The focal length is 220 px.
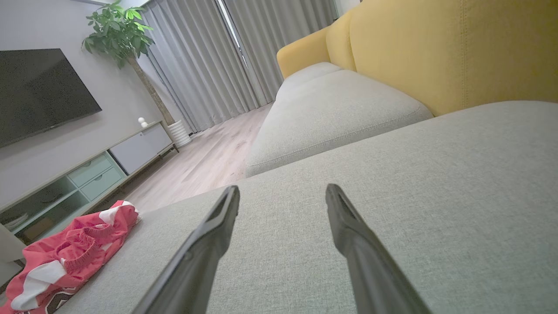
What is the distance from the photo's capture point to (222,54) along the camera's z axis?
3361 millimetres

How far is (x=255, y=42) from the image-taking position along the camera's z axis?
323.3 cm

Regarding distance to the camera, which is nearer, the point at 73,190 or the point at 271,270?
the point at 271,270

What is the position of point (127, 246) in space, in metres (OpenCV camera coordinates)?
(-0.299, 0.141, 0.416)

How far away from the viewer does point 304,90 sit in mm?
1167

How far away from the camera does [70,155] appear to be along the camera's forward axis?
6.726 ft

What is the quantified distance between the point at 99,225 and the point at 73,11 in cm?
355.3

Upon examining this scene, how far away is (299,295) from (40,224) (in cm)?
241.8

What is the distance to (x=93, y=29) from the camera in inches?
102.18

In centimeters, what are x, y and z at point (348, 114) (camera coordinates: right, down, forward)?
(20.3, -17.6, 62.5)

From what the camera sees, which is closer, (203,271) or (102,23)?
(203,271)

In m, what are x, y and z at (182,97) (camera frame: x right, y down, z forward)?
(-1.686, -1.348, 3.734)

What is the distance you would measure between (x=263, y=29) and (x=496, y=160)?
11.929 feet

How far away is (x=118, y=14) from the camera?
2545mm

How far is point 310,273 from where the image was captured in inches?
8.27

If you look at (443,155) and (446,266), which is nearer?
(446,266)

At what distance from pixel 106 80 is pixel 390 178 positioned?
3514 millimetres

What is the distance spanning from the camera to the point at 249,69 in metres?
3.427

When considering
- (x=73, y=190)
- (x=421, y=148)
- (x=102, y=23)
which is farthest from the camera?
(x=102, y=23)

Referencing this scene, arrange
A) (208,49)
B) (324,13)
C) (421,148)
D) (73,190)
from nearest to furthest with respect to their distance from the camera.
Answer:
1. (421,148)
2. (73,190)
3. (324,13)
4. (208,49)

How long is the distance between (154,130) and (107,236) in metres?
2.729

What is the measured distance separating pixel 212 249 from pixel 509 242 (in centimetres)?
23.0

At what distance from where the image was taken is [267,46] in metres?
3.252
